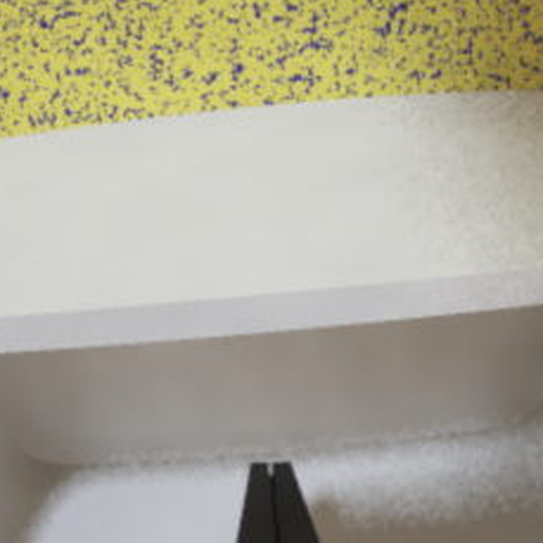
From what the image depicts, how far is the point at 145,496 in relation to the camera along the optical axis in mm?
196

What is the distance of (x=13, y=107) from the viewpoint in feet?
0.498

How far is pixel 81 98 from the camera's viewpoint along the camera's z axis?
0.500 ft

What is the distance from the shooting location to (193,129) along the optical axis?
14.6cm

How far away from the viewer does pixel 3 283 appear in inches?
3.67

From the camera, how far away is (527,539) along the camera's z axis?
0.171 meters

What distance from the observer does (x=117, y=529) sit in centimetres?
18.5

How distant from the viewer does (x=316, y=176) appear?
0.117 m
